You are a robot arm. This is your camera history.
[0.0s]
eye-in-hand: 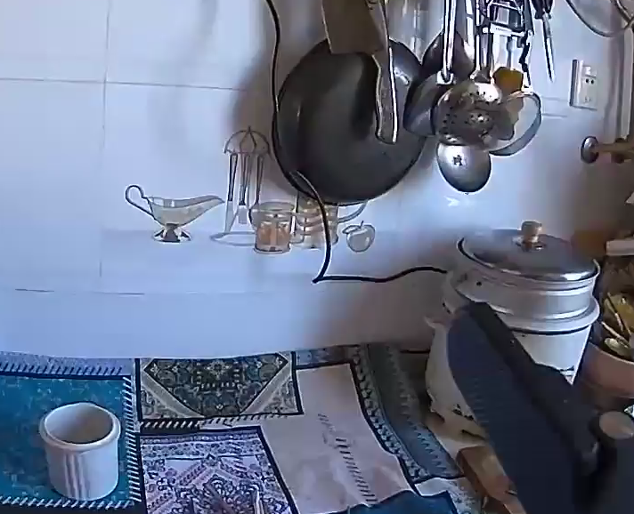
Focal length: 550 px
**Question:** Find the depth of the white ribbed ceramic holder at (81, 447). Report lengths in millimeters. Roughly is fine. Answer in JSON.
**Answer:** {"answer_mm": 527}

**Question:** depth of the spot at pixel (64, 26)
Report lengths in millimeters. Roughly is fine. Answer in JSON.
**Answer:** {"answer_mm": 589}

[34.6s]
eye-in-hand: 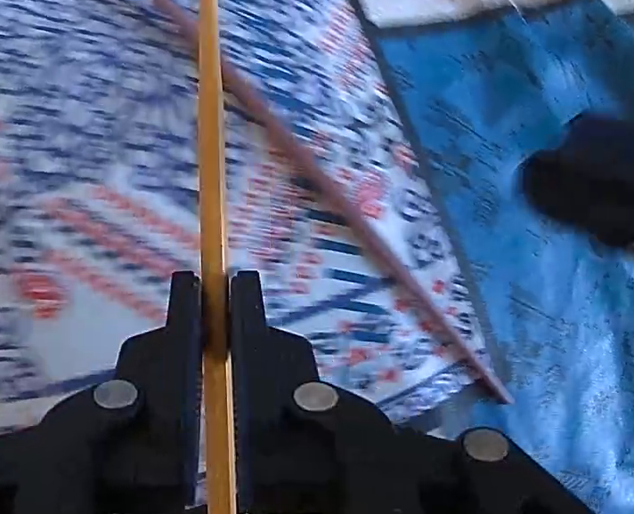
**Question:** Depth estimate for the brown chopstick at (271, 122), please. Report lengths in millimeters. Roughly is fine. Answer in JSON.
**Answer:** {"answer_mm": 172}

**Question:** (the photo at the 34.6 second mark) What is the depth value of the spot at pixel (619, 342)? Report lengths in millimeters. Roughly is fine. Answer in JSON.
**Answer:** {"answer_mm": 208}

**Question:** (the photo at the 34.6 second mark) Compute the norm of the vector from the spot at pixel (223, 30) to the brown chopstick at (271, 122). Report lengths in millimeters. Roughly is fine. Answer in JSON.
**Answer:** {"answer_mm": 37}

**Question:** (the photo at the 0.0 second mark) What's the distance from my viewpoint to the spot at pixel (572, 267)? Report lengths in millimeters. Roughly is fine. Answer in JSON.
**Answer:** {"answer_mm": 728}

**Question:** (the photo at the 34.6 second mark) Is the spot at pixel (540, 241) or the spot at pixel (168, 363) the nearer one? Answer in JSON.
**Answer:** {"answer": "spot at pixel (168, 363)"}

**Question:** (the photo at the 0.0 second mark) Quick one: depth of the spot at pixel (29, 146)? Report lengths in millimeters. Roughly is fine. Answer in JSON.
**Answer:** {"answer_mm": 625}

